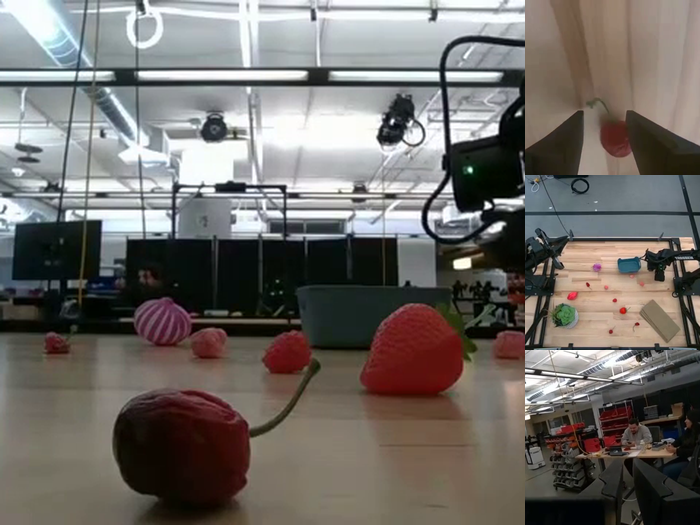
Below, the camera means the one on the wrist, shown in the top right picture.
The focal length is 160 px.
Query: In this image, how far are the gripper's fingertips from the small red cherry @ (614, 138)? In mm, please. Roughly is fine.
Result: 18 millimetres
